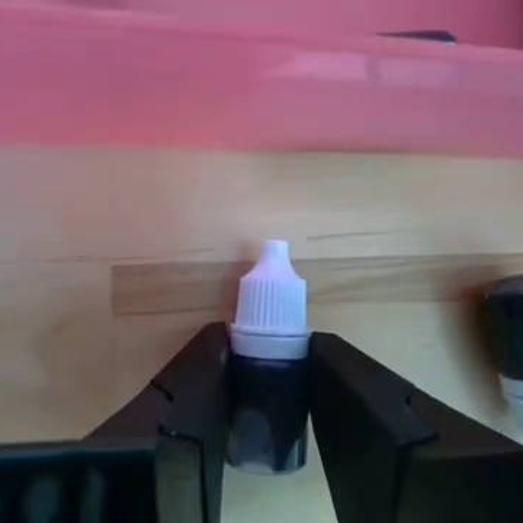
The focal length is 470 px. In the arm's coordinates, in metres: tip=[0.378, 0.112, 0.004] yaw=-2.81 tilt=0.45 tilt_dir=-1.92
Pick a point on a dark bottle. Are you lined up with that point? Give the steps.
Dark bottle: at (266, 392)
Spot straight below the gripper: (272, 348)
Error right in the image: about -0.008 m
Error up in the image: about -0.006 m
Image right, in the arm's axes = (cos(yaw), sin(yaw)) = (cos(-2.81), sin(-2.81)) = (-0.946, -0.326)
Image up, in the arm's axes = (-sin(yaw), cos(yaw)) = (0.326, -0.946)
Move = error right * image right + error up * image up = -0.008 * (-0.946, -0.326) + (-0.006) * (0.326, -0.946) = (0.006, 0.008) m
New position = tip + move = (0.378, 0.112) + (0.006, 0.008) = (0.384, 0.120) m
Length of the move = sqrt(0.006^2 + 0.008^2) = 0.010 m
Lined up (within 0.02 m)? 0.010 < 0.02, so yes
